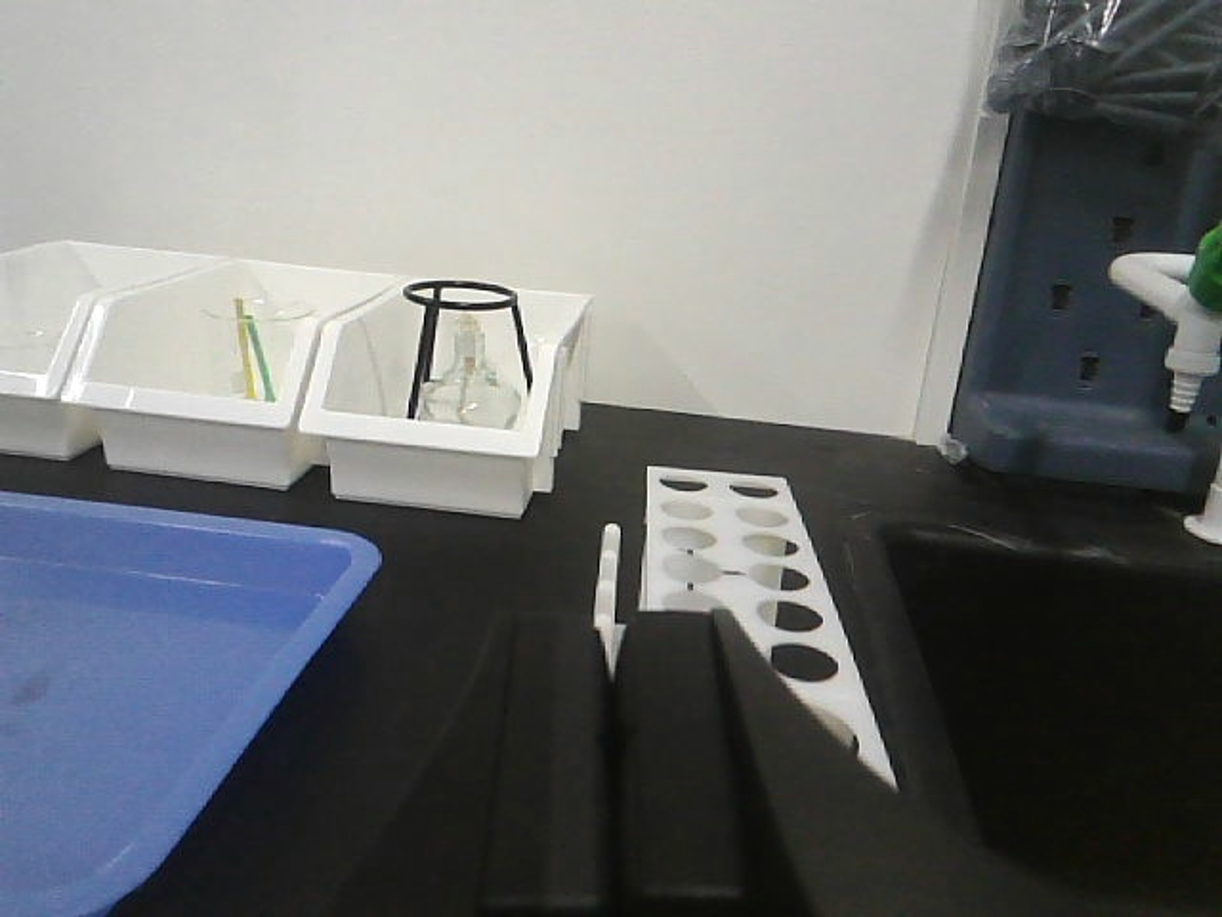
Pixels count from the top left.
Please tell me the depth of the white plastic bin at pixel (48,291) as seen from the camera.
79.0 cm or so.

